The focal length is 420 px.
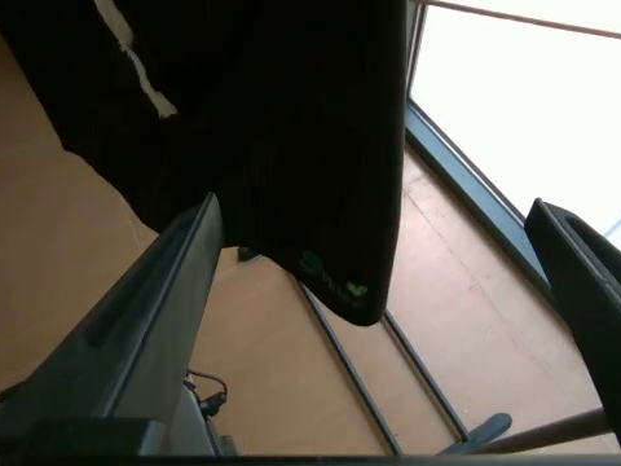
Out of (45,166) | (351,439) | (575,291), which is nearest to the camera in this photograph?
(575,291)

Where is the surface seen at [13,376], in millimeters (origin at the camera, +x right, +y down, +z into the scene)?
(-726, 352, 1077)

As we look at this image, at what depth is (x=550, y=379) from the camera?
102.0 cm

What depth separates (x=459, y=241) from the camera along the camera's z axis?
4.020ft

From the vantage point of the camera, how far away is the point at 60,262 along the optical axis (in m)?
1.23

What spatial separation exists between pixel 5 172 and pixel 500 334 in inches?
62.78

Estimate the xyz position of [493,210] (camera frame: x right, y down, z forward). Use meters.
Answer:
(0.556, -0.069, 1.221)

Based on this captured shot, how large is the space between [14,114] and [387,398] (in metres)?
1.58

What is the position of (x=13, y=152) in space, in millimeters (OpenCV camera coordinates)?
(-984, -270, 1461)

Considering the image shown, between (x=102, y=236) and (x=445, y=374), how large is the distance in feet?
3.43

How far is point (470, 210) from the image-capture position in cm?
126.6

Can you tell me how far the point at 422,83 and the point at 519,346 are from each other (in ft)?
3.07

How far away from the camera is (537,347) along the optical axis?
1061 millimetres

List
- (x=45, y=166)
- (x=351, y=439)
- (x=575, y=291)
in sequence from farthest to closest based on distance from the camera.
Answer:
1. (x=45, y=166)
2. (x=351, y=439)
3. (x=575, y=291)

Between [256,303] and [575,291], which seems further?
[256,303]

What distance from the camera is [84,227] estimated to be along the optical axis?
4.234 ft

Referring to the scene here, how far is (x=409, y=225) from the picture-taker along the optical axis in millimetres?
1269

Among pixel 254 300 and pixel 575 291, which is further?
pixel 254 300

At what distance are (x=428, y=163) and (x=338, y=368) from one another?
0.72m

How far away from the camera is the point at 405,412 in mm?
1018

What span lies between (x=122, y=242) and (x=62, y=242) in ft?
0.56

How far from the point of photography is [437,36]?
1338 mm

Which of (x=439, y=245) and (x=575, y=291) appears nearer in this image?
(x=575, y=291)
